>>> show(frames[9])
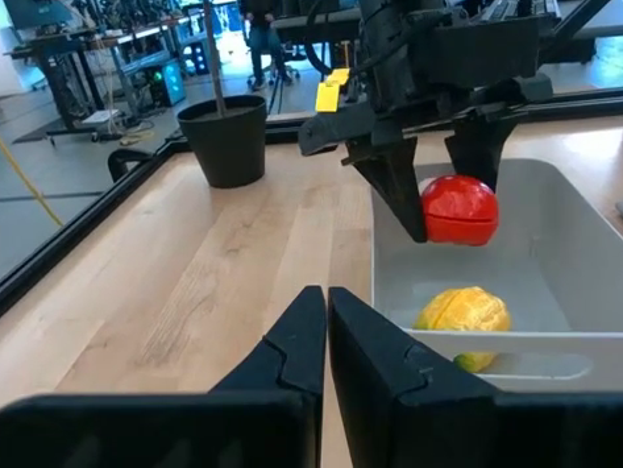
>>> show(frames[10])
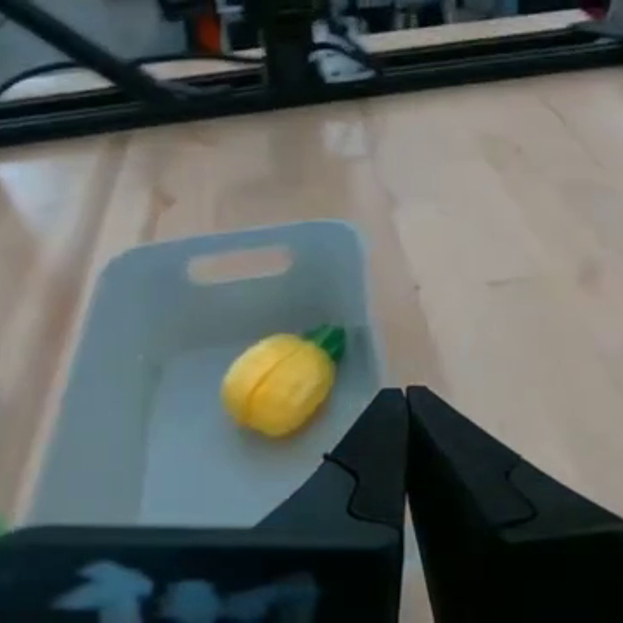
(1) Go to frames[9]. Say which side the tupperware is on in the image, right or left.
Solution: right
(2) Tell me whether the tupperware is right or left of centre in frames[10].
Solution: left
